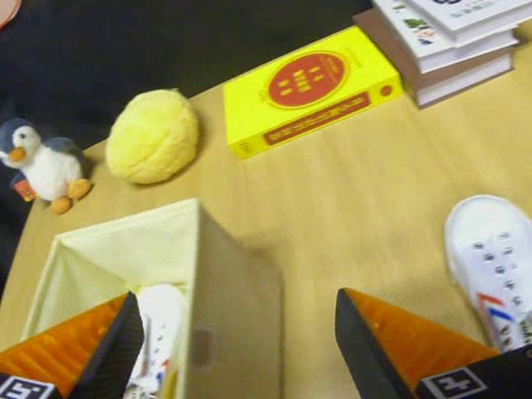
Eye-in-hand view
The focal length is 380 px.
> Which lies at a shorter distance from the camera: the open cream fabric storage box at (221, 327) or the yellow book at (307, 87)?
The open cream fabric storage box
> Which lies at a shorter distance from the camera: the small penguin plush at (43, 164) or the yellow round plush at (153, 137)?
The yellow round plush
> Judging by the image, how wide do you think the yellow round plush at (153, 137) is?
147 millimetres
